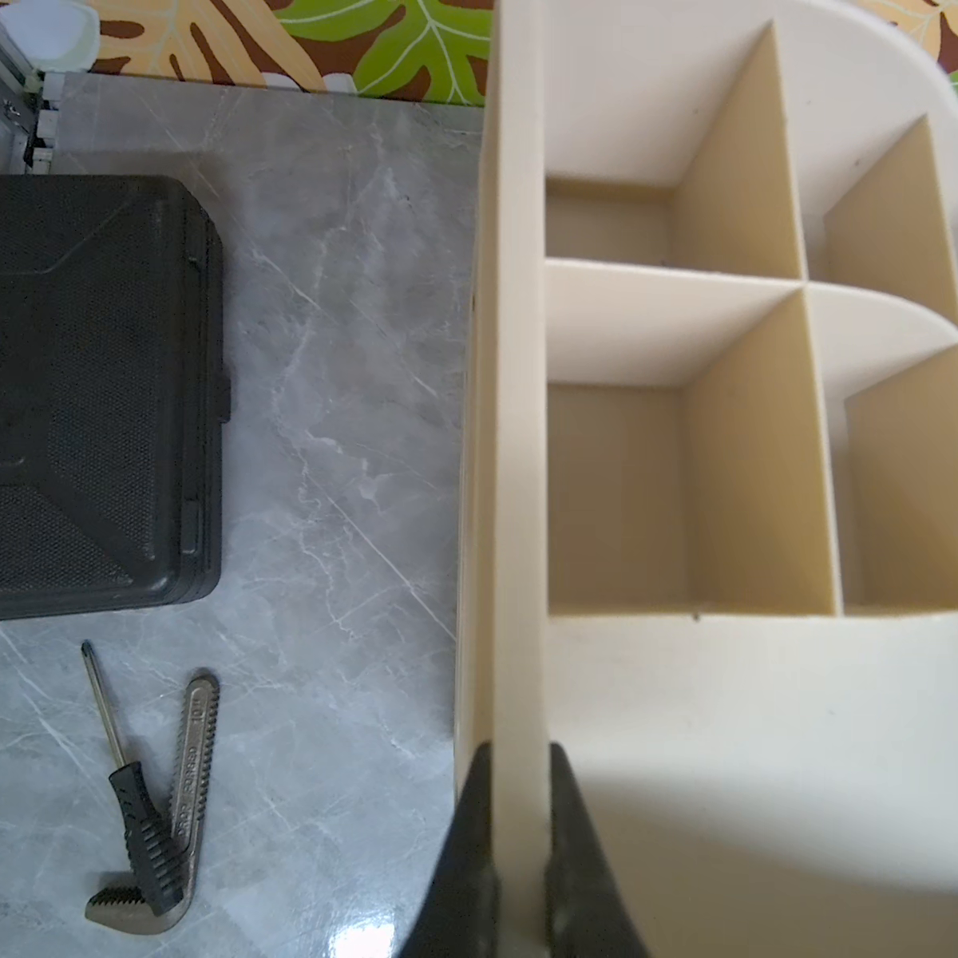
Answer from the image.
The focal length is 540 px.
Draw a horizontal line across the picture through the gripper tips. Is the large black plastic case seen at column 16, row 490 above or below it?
above
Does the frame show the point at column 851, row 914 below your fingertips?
yes
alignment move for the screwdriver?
left 0.196 m, then down 0.206 m
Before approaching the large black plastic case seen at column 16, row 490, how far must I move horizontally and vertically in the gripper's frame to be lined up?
left 0.252 m, then down 0.042 m
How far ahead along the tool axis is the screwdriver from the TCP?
about 0.112 m
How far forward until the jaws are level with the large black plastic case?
about 0.177 m
